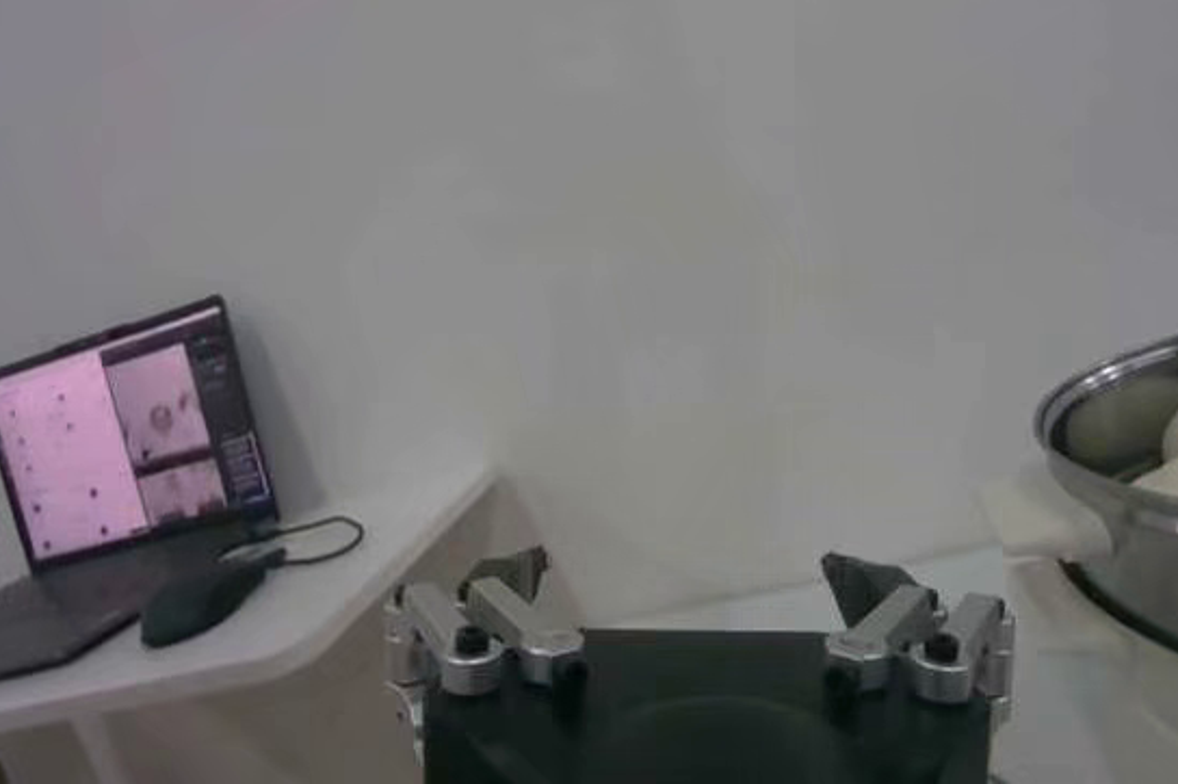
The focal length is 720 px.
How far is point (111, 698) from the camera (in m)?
0.459
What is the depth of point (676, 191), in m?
0.694
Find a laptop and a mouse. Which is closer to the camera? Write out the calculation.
Laptop: pixel (120, 414), depth ≈ 78.7 cm
Mouse: pixel (191, 605), depth ≈ 51.0 cm
Compare the depths: 51.0 < 78.7
Answer: mouse
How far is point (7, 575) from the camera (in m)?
0.891
